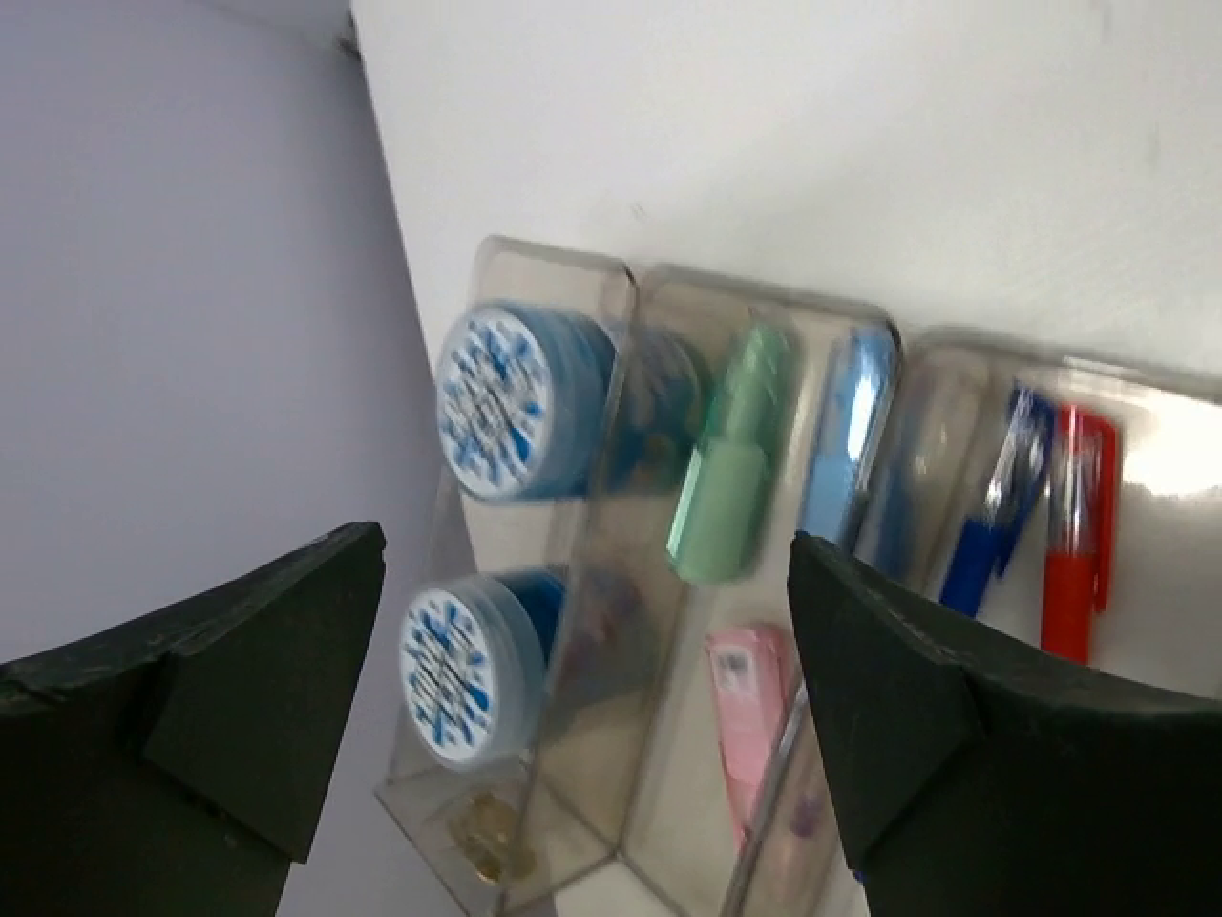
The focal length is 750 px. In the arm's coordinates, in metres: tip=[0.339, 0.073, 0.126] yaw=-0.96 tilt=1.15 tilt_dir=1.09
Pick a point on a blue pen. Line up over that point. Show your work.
Blue pen: at (990, 533)
Going straight down, the gripper lands at: (853, 537)
Error right in the picture ≈ 0.041 m
Error up in the picture ≈ 0.003 m
Picture right, in the arm's axes = (cos(yaw), sin(yaw)) = (cos(-0.96), sin(-0.96)) = (0.574, -0.819)
Picture up, in the arm's axes = (-sin(yaw), cos(yaw)) = (0.819, 0.574)
Move = error right × picture right + error up × picture up = 0.041 × (0.574, -0.819) + 0.003 × (0.819, 0.574) = (0.026, -0.032) m
Goal = tip + move = (0.339, 0.073) + (0.026, -0.032) = (0.365, 0.041) m
Distance to move = √(0.026² + (-0.032)²) = 0.041 m
Lined up before moving (within 0.02 m)? 0.041 ≥ 0.02, so no
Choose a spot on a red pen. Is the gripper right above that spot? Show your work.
Red pen: at (1083, 476)
Going straight down, the gripper lands at: (853, 537)
Error right in the picture ≈ 0.063 m
Error up in the picture ≈ 0.017 m
Picture right, in the arm's axes = (cos(yaw), sin(yaw)) = (cos(-0.96), sin(-0.96)) = (0.574, -0.819)
Picture up, in the arm's axes = (-sin(yaw), cos(yaw)) = (0.819, 0.574)
Move = error right × picture right + error up × picture up = 0.063 × (0.574, -0.819) + 0.017 × (0.819, 0.574) = (0.050, -0.042) m
Goal = tip + move = (0.339, 0.073) + (0.050, -0.042) = (0.389, 0.031) m
Distance to move = √(0.050² + (-0.042)²) = 0.065 m
Lined up (within 0.02 m)? 0.065 ≥ 0.02, so no
